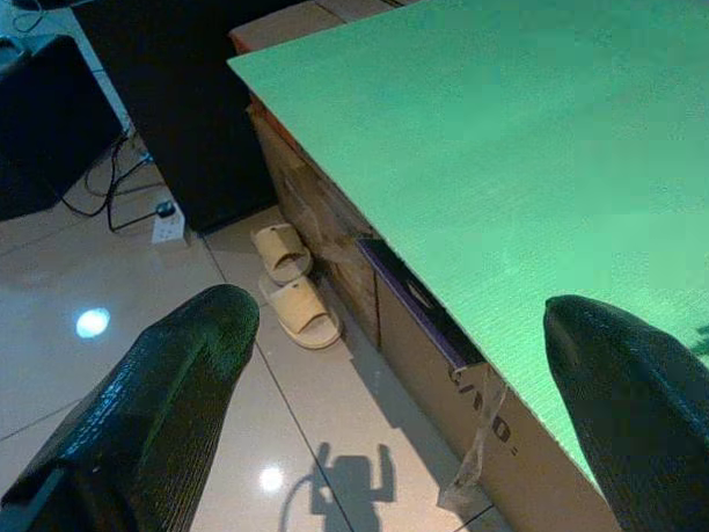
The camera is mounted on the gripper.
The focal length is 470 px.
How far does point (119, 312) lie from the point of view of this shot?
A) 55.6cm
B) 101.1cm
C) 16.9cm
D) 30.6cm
B
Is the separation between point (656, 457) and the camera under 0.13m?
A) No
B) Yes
B
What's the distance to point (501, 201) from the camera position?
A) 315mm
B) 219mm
A
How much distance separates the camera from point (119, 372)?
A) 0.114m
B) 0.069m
B
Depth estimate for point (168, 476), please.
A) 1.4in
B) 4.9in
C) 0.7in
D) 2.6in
D
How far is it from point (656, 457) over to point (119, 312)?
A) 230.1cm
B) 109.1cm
B
